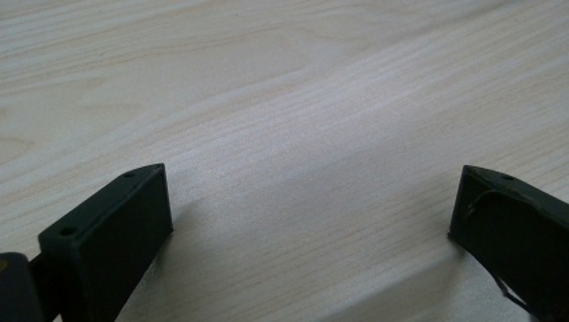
Tell me how far it is between the surface at (430, 20) and the surface at (67, 187). In millimetres, please. Number only.
=> 181
Find the distance between the surface at (314, 255) and the camera. In millimetres, please. Number only.
=> 101
Going by depth from the camera, is the surface at (395, 22) the nearer one relative to the surface at (332, 232)?
=> No
